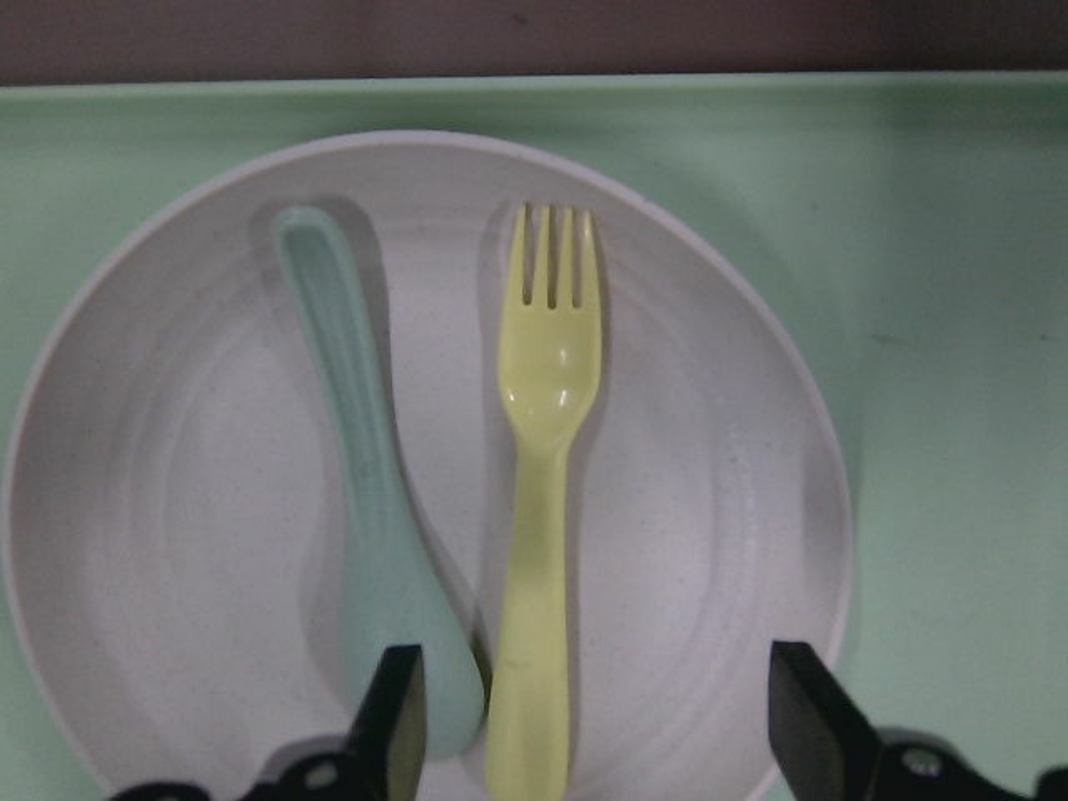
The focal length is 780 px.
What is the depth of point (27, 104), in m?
0.18
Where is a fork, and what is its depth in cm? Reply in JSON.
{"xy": [551, 317], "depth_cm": 18.3}
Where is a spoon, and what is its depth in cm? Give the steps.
Pixel: (394, 604)
Edge pixels: (275, 217), (438, 757)
Size in the image = √((438 - 275)² + (757 - 217)²) = 564 px
Real size ≈ 14.6 cm
Depth = focal length · real size / size in the image = 780 · 14.6 / 564 = 20.2 cm
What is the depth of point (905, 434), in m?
0.20
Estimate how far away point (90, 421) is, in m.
0.18
